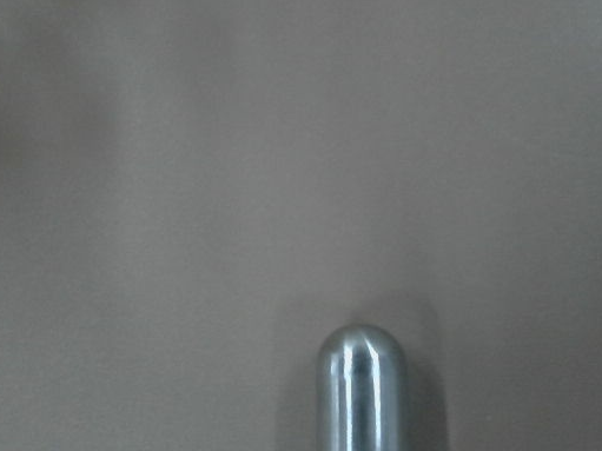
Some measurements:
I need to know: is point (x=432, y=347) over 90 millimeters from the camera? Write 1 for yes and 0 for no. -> 1
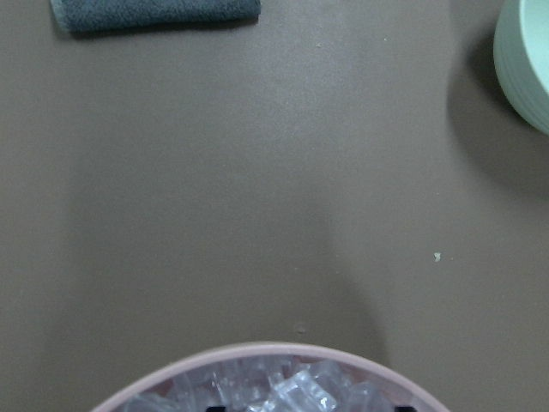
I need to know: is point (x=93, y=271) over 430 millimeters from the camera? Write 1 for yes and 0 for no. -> 0
